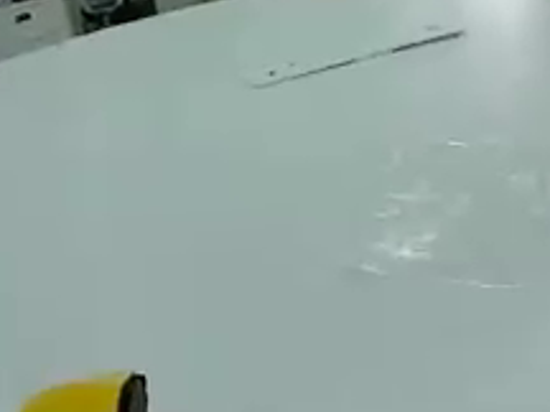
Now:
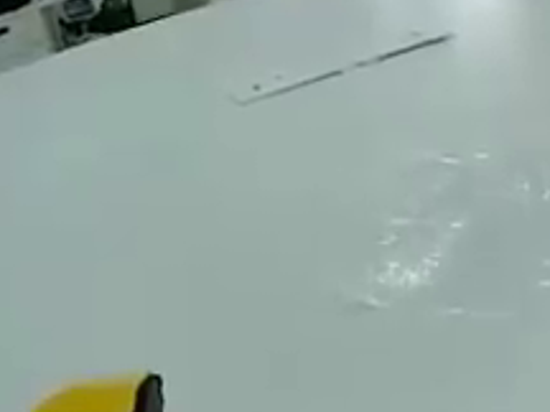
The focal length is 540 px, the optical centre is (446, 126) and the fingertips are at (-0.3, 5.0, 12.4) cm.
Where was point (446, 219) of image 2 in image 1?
[452, 197]
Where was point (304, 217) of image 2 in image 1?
[310, 191]
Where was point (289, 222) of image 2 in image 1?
[294, 196]
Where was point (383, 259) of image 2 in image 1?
[385, 232]
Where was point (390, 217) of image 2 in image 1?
[394, 193]
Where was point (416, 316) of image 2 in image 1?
[417, 295]
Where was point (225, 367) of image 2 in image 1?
[222, 348]
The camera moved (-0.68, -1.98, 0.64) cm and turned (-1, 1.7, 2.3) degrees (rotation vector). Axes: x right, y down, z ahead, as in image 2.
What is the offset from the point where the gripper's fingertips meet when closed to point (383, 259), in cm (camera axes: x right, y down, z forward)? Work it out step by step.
In image 1: (385, 232)
Lens distortion: small
With the camera's turn undone = (385, 232) rotated by (1, -1.7, -2.3) degrees = (373, 225)
Parallax in y = 225 - 259 = -34 px
Pixels from centre = 225 - 126 = 99 px
Depth = (focal length · move down - pixels from centre · move ahead) / parallax = (540 · (-1.98) - 99 · 0.64) / (-34) = (-1069.2 - 63.36) / (-34) = -1132.56 / (-34) = 33.3 cm
Right of the camera ≈ -4.0 cm
Down from the camera ≈ 8.4 cm
From the fingertips = (right, down, depth) - fingertips = (-4.0, 8.4, 33.3) - (-0.3, 5.0, 12.4) = (-3.7, 3.4, 20.9) cm
Is that point where the fingertips would close? no
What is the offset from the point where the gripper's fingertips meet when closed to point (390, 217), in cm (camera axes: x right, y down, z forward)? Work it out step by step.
In image 1: (394, 193)
Lens distortion: small
With the camera's turn undone = (394, 193) rotated by (1, -1.7, -2.3) degrees = (380, 186)
Parallax in y = 186 - 217 = -31 px
Pixels from centre = 186 - 126 = 60 px
Depth = (focal length · move down - pixels from centre · move ahead) / parallax = (540 · (-1.98) - 60 · 0.64) / (-31) = (-1069.2 - 38.4) / (-31) = -1107.6 / (-31) = 35.7 cm
Right of the camera = (x - centre x) · depth / focal length = (390 - 446) · 35.7 / 540 = -3.7 cm
Down from the camera = (y - centre y) · depth / focal length = (217 - 126) · 35.7 / 540 = 6.0 cm
From the fingertips = (right, down, depth) - fingertips = (-3.7, 6.0, 35.7) - (-0.3, 5.0, 12.4) = (-3.4, 1.0, 23.3) cm
Is that point where the fingertips would close? no
